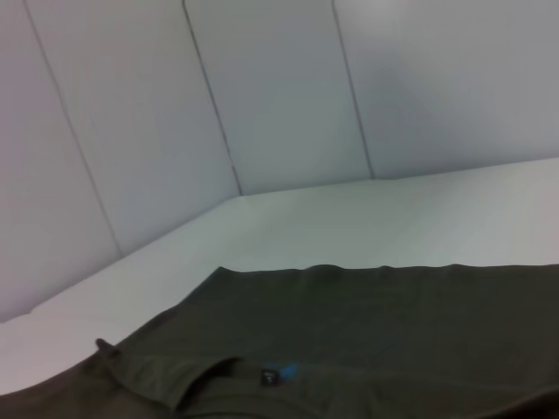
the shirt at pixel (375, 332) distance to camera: 523 mm
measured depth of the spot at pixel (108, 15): 1085 mm
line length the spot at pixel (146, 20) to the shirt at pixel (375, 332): 915 mm
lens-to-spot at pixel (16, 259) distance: 928 mm
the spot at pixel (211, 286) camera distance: 776 mm
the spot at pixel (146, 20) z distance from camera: 1157 mm
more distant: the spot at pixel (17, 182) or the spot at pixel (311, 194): The spot at pixel (311, 194)
